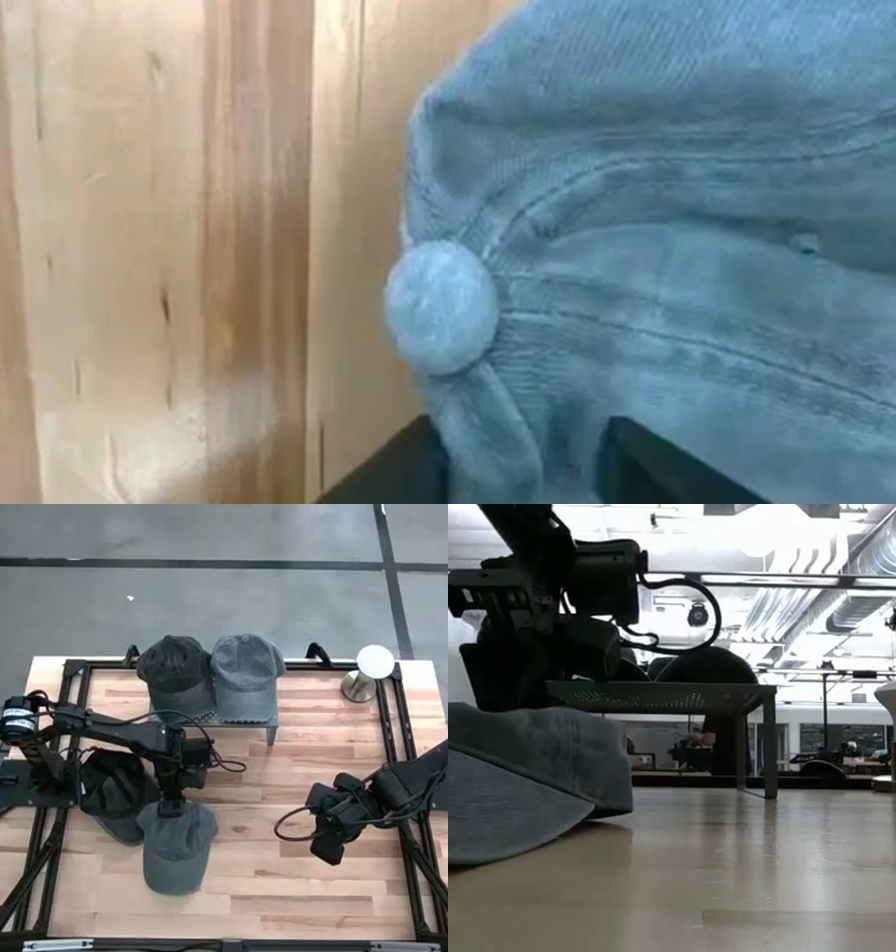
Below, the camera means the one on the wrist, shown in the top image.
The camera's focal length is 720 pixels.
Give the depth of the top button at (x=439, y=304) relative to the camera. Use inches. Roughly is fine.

4 in

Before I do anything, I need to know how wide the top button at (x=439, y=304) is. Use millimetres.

15 mm

